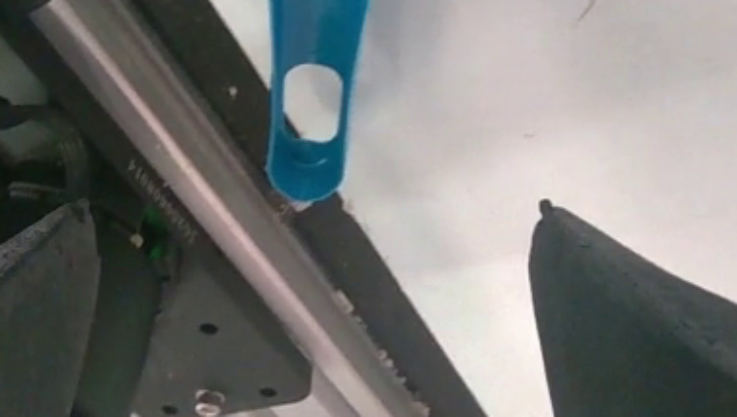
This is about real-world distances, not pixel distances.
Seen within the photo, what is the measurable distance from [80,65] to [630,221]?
0.153m

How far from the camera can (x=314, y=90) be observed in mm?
207

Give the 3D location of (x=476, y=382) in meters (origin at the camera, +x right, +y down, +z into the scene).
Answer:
(0.038, 0.061, 0.306)

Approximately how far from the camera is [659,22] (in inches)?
7.44

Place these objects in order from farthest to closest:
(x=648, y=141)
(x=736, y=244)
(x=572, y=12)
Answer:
(x=736, y=244) → (x=648, y=141) → (x=572, y=12)

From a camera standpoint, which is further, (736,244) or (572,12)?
(736,244)

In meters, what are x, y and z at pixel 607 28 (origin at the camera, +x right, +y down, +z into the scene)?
(0.054, -0.041, 0.191)

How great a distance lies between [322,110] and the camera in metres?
0.212

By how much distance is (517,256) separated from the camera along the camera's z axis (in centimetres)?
25.2

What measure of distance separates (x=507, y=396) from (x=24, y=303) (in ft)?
0.754

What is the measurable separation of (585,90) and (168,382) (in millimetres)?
179

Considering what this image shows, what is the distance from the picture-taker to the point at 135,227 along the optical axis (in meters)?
0.226

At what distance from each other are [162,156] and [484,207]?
8.9 centimetres

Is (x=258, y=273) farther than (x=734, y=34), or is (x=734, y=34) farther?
(x=258, y=273)

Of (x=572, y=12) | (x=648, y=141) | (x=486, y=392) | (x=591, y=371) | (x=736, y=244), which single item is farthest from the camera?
(x=486, y=392)

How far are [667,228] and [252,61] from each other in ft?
0.410

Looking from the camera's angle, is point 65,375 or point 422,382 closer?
point 65,375

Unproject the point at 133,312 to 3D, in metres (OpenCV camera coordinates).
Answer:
(-0.061, 0.027, 0.218)

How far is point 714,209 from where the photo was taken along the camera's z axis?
9.24 inches

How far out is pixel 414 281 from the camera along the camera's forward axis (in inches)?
10.39

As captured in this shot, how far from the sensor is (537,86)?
0.204 m

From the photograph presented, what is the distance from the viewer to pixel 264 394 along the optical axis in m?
0.301
